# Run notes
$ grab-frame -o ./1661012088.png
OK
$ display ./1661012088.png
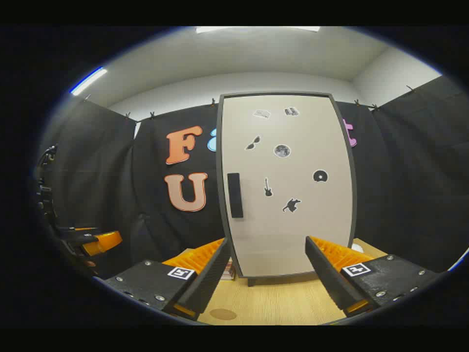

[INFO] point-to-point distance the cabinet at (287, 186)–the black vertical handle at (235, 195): 147 mm
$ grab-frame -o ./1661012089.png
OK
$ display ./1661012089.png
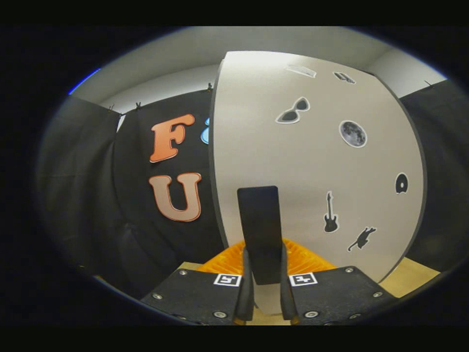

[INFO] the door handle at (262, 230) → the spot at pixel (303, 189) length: 89 mm
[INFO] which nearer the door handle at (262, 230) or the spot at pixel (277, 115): the door handle at (262, 230)
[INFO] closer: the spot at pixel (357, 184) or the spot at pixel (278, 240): the spot at pixel (278, 240)
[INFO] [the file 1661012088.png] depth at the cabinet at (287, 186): 387 mm
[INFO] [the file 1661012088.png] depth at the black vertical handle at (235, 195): 407 mm
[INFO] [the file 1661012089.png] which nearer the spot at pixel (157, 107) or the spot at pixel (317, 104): the spot at pixel (317, 104)
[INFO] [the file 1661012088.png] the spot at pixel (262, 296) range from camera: 385 mm
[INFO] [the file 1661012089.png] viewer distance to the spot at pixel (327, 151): 164 mm
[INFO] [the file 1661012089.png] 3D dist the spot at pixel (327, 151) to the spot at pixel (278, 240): 142 mm
